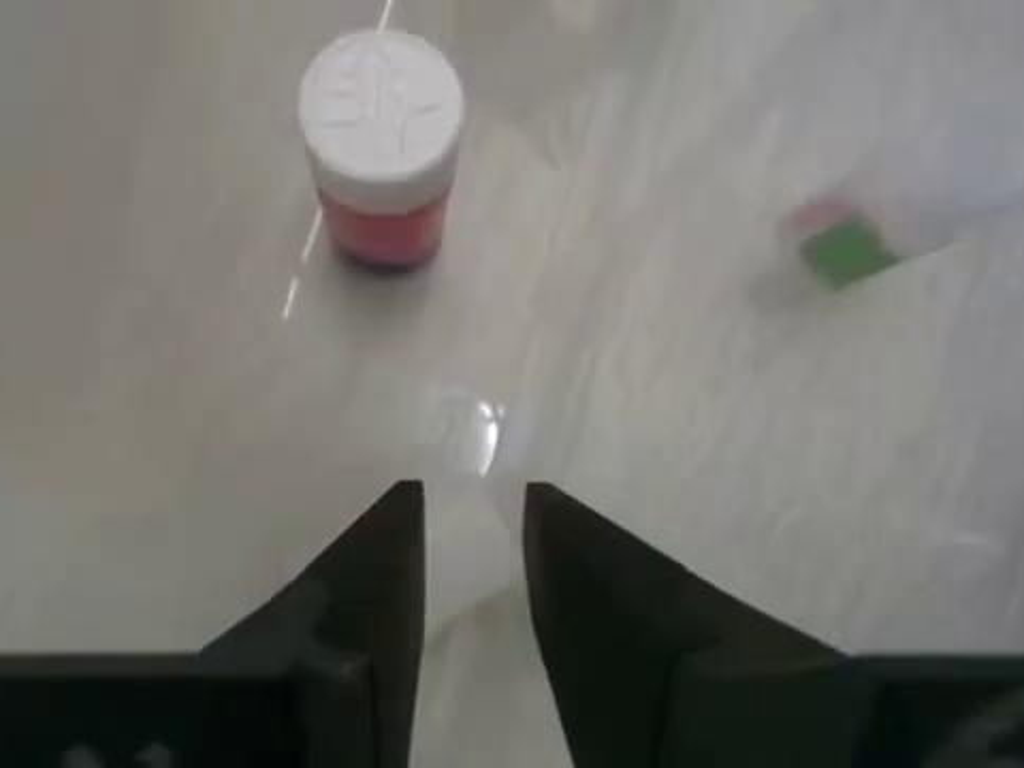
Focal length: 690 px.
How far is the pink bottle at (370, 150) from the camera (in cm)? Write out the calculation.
Physical span ~ 3.3 cm
Edge pixels: (308, 150), (457, 150)
Span in the image = 457 - 308 = 149 px
Depth = focal length * physical span / span in the image = 690 * 3.3 / 149 = 15.3 cm
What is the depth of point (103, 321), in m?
0.226
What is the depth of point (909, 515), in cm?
23.0
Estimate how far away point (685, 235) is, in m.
0.236
